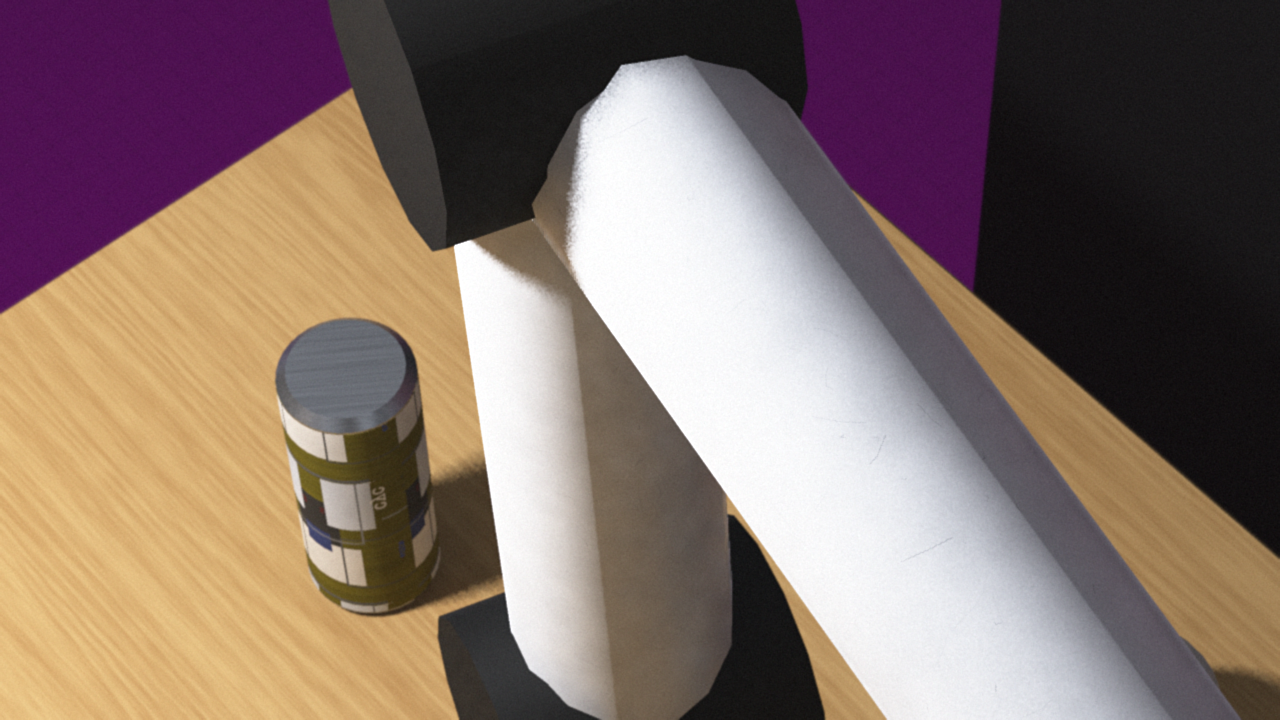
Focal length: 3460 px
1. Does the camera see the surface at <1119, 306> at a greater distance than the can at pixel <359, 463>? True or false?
True.
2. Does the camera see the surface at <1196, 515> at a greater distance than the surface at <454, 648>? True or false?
True.
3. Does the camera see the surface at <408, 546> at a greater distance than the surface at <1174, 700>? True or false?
True.
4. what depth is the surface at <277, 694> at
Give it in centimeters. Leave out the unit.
136
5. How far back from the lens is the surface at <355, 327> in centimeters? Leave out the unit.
129
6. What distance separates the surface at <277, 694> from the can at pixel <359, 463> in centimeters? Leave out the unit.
12
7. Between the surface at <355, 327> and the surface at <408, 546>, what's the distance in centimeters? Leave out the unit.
10
